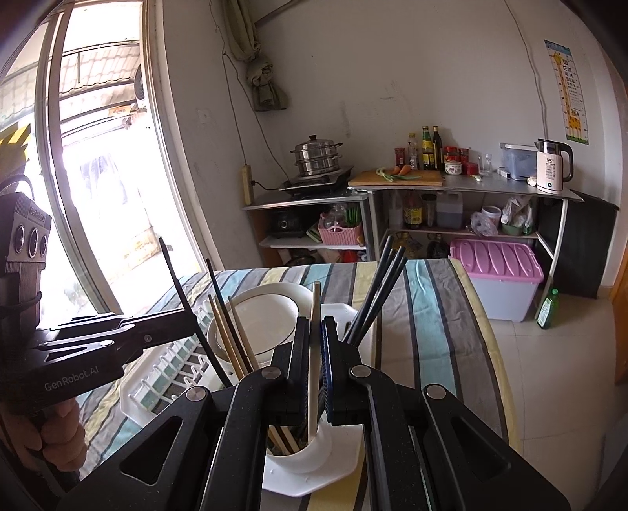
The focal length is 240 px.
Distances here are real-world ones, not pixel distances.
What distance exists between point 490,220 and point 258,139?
4.857ft

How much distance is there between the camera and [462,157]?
1069mm

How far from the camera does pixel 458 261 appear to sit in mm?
444

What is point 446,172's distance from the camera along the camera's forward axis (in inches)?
42.64

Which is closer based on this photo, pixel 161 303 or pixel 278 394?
pixel 278 394

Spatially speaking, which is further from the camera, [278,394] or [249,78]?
[249,78]

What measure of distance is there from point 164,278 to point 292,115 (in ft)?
7.400

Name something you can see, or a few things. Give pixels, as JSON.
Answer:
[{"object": "pale chopstick", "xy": [314, 314]}]

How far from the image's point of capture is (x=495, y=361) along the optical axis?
0.230m

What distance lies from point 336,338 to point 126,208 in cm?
312.9

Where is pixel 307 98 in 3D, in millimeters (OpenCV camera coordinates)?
(-31, -1080, 1319)

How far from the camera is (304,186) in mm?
1173

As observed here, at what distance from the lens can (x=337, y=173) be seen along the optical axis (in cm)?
119.2

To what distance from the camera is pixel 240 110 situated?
4.007 ft

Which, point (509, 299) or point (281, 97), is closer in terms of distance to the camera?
point (509, 299)

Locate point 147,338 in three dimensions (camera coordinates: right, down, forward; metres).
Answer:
(-0.096, 0.043, 0.112)

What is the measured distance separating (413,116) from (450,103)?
0.802ft

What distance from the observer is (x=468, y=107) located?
0.934 meters
